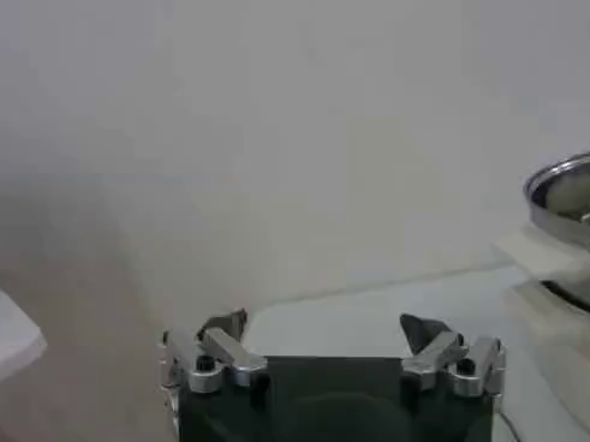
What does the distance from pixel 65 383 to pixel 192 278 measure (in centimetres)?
46.3

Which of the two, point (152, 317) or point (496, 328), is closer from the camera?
point (496, 328)

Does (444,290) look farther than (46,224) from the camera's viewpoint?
No

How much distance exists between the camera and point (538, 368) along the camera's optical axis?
1.462ft

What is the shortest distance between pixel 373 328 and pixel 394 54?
1.383 feet

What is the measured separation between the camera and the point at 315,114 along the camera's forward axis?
647 millimetres

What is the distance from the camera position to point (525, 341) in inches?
19.41

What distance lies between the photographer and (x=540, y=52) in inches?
22.38

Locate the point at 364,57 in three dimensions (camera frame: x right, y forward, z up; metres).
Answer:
(0.108, 0.607, 0.252)

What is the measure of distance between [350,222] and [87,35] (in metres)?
0.547

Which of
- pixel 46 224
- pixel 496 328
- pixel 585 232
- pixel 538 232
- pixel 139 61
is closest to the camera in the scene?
pixel 585 232

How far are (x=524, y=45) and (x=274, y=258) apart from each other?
529 mm

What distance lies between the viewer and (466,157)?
0.629 metres

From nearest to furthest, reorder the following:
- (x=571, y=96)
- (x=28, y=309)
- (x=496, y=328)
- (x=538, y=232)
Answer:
(x=538, y=232) → (x=496, y=328) → (x=571, y=96) → (x=28, y=309)

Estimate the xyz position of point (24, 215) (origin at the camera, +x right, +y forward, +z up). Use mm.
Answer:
(-544, 807, 11)

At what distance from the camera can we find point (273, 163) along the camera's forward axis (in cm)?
68.6

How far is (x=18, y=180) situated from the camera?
78.4 centimetres

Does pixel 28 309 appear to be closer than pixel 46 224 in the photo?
No

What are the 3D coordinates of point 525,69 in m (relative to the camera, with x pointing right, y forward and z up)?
(0.344, 0.578, 0.226)

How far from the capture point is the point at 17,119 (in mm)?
742

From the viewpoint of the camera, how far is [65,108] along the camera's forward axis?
71.9 centimetres

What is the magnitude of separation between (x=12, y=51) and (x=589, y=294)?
0.901 metres

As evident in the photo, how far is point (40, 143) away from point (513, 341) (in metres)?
0.853
